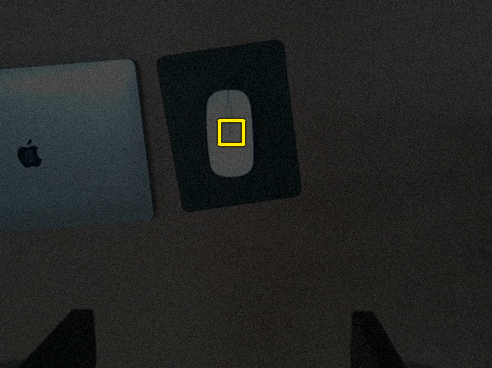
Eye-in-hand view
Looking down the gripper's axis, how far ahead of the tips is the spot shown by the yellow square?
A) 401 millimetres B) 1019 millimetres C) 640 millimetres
A
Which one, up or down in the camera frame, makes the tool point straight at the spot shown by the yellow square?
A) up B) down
A
